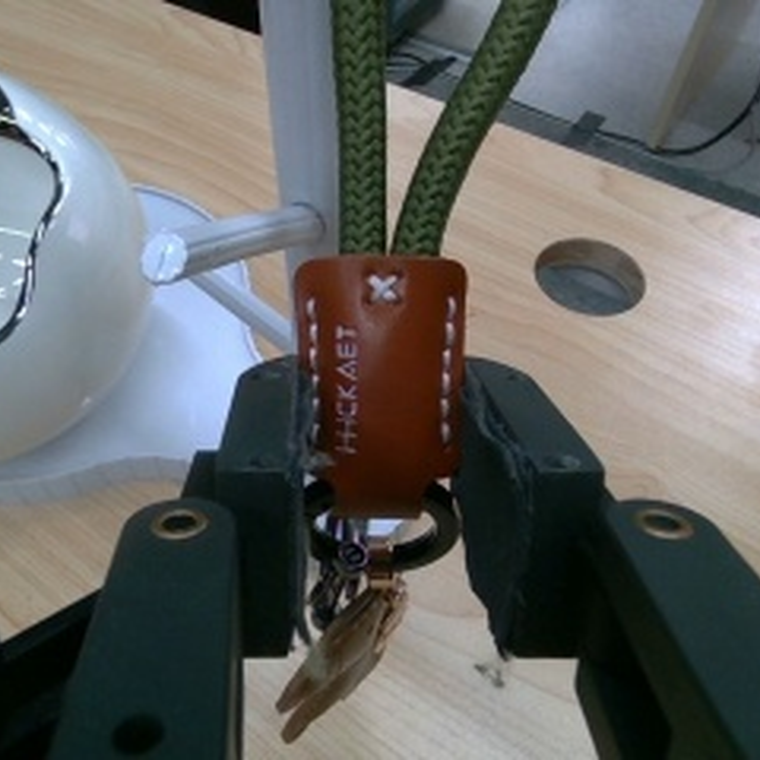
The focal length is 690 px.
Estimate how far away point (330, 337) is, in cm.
9.4
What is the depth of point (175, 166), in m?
0.369
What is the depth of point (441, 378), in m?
0.094
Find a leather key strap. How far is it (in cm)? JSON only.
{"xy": [378, 305], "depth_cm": 9.2}
